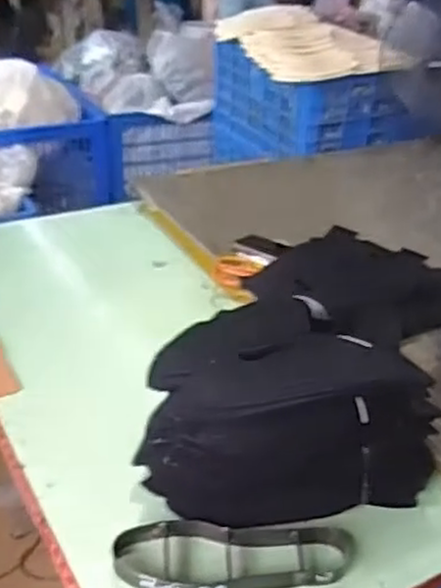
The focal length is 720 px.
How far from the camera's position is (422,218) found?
171.0cm

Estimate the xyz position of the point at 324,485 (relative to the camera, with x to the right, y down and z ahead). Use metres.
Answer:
(0.134, 0.245, 0.892)

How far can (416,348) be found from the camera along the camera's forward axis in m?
1.201

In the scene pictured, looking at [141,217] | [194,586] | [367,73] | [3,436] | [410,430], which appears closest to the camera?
[194,586]

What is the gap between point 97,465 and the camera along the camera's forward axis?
1.010 m

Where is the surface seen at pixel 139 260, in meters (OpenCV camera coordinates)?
(-0.159, -0.062, 1.501)

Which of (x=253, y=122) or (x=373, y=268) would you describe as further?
(x=253, y=122)

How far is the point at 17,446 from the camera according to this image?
104.9 centimetres

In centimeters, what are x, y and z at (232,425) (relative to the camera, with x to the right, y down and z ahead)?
(1.4, 15.3, 82.5)

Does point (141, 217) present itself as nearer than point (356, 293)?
No

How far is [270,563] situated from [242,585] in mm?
54

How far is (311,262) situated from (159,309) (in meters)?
0.299

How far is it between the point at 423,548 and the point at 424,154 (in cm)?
124.6

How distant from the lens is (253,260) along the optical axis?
1.377 m

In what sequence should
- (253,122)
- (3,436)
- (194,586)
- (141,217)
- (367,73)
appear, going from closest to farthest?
(194,586)
(3,436)
(141,217)
(367,73)
(253,122)

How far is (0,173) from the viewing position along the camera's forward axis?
259.8 centimetres

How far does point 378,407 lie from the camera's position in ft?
2.858

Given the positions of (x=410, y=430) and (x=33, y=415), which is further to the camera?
(x=33, y=415)

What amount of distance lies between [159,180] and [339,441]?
112.5 cm

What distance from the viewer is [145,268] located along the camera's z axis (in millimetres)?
1482

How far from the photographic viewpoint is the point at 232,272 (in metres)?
1.343

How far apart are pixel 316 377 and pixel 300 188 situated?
101.3 cm

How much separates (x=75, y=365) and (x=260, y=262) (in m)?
0.393
